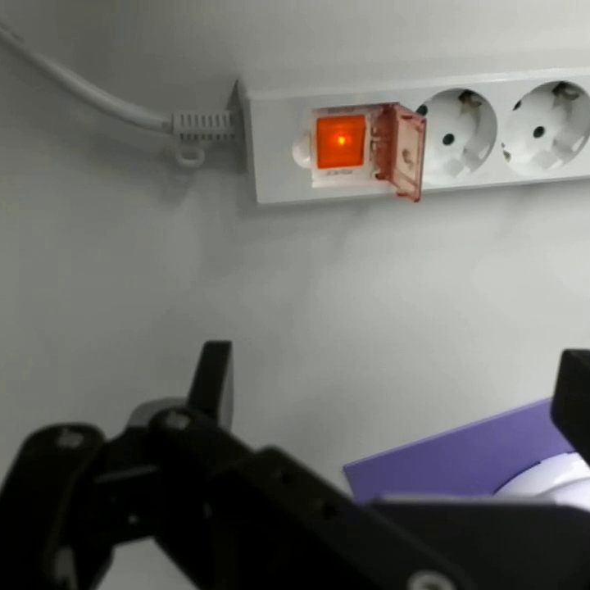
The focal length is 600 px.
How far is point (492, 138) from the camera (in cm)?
26.2
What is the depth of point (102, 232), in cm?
30.4
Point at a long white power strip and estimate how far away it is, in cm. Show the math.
Position in the image: (560, 124)
Opposite edges: (522, 71), (529, 181)
Size in the image = sqrt((529 - 522)^2 + (181 - 71)^2) = 110 px
True size ≈ 4.8 cm
Depth = focal length * true size / size in the image = 600 * 4.8 / 110 = 26.2 cm
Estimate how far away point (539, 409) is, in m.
0.404
